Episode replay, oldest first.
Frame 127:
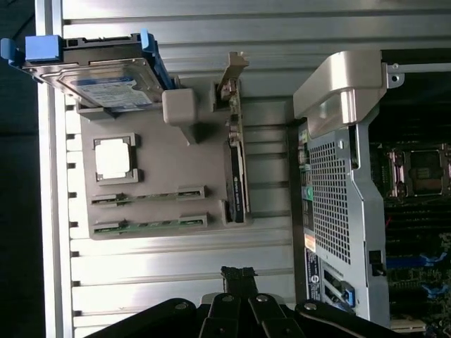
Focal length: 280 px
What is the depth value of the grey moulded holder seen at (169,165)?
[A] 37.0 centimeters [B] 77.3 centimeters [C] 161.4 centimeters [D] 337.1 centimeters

[A] 37.0 centimeters

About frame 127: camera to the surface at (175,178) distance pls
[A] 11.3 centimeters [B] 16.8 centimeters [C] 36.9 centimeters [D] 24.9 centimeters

[C] 36.9 centimeters

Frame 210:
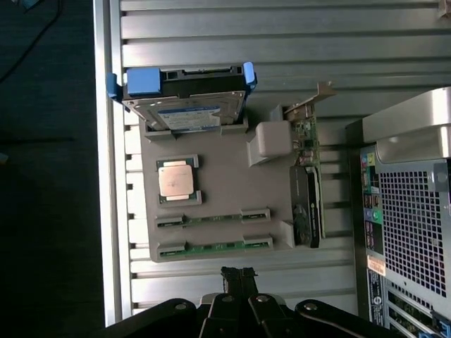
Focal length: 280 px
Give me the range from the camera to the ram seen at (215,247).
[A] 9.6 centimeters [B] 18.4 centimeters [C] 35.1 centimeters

[C] 35.1 centimeters

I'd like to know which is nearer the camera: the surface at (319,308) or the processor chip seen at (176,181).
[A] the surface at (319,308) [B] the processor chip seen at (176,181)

[A] the surface at (319,308)

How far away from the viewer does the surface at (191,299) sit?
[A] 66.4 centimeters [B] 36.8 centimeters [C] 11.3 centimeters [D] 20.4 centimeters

[B] 36.8 centimeters

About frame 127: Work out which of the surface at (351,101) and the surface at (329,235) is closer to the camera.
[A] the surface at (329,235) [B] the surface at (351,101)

[B] the surface at (351,101)

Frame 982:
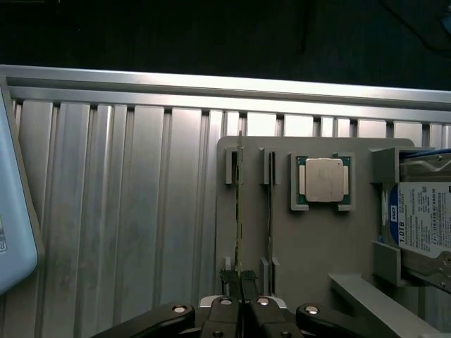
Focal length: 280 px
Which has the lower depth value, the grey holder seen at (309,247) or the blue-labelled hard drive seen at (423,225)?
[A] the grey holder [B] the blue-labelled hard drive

[B] the blue-labelled hard drive

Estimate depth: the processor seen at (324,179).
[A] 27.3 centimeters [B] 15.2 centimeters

[A] 27.3 centimeters

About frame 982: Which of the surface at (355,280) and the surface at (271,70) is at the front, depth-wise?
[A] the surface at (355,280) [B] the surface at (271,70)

[A] the surface at (355,280)

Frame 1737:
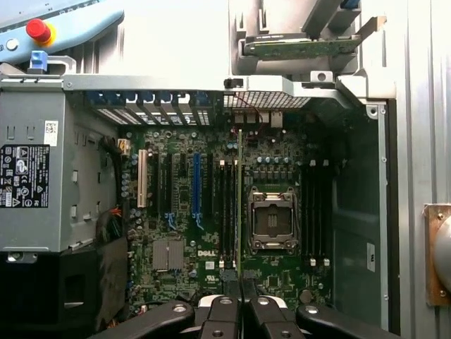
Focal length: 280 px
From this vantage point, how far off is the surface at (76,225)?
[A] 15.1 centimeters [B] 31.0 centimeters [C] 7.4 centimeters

[B] 31.0 centimeters

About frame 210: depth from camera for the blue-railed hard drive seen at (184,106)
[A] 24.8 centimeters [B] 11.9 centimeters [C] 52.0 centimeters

[A] 24.8 centimeters

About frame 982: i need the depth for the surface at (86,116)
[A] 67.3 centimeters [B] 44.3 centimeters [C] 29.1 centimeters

[C] 29.1 centimeters

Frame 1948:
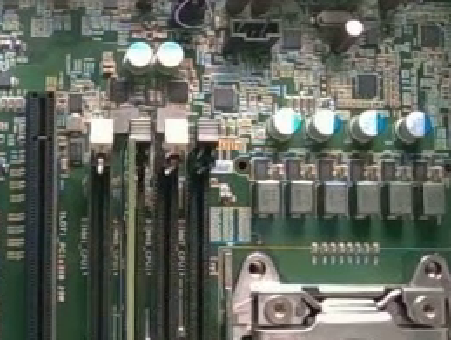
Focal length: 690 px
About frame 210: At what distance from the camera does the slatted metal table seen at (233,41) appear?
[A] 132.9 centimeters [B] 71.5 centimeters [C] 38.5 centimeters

[C] 38.5 centimeters

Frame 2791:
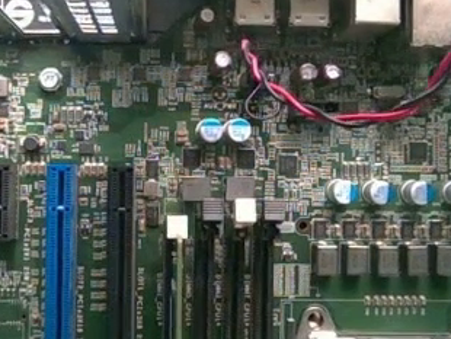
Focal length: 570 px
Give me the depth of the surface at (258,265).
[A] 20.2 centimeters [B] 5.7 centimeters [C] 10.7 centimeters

[A] 20.2 centimeters

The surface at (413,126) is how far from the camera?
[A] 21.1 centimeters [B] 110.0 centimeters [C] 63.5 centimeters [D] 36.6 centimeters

[A] 21.1 centimeters

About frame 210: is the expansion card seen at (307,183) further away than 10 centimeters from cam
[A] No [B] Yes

[B] Yes

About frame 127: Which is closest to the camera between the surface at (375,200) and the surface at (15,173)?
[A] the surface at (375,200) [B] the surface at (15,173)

[A] the surface at (375,200)

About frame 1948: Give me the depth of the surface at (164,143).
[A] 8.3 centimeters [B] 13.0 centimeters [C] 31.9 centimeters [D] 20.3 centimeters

[D] 20.3 centimeters

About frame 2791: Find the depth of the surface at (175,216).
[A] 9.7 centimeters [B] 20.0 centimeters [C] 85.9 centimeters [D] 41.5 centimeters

[B] 20.0 centimeters

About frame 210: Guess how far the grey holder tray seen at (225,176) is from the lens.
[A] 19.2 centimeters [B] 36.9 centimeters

[B] 36.9 centimeters

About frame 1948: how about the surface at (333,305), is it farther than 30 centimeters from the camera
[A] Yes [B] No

[B] No

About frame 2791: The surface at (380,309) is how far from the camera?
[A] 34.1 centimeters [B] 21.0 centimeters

[B] 21.0 centimeters

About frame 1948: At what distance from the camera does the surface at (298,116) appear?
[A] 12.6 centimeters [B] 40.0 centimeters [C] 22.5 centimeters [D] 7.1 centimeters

[C] 22.5 centimeters

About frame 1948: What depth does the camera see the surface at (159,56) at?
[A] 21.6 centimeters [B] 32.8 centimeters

[A] 21.6 centimeters

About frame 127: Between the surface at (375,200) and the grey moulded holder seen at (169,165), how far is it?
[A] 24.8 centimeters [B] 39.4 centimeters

[A] 24.8 centimeters

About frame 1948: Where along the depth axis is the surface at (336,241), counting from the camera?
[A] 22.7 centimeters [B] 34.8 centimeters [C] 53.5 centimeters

[A] 22.7 centimeters

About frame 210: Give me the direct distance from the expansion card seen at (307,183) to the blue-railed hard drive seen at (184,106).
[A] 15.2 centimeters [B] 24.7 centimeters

[A] 15.2 centimeters

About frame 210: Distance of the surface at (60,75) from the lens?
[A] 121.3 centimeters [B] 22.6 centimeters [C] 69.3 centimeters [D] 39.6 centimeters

[A] 121.3 centimeters

